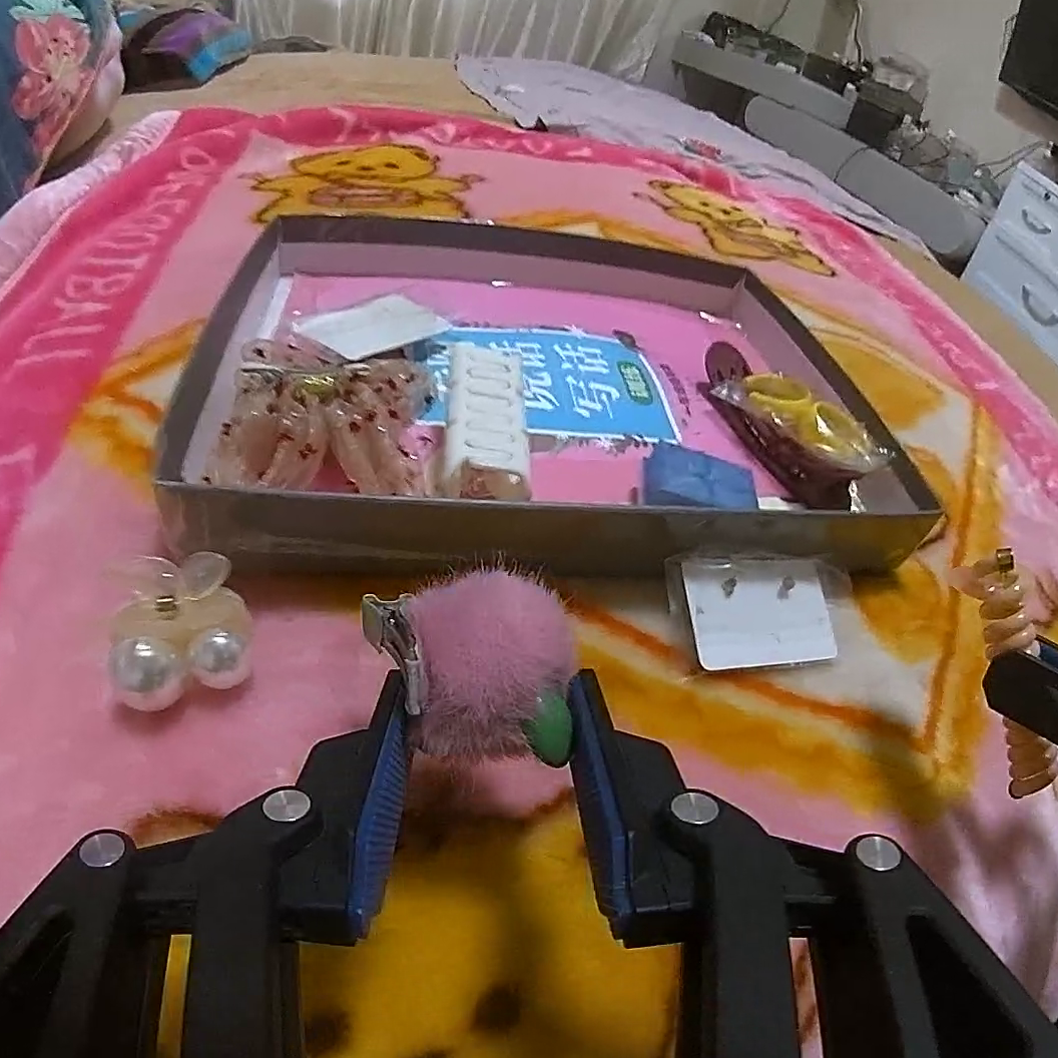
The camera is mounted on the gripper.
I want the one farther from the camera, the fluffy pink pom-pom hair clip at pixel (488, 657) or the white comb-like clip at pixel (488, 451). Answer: The white comb-like clip.
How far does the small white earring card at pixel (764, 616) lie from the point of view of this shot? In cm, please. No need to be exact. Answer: 20 centimetres.
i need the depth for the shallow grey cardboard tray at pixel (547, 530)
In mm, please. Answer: 185 millimetres.
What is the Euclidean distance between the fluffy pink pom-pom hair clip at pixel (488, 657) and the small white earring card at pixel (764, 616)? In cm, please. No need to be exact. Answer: 14 centimetres.
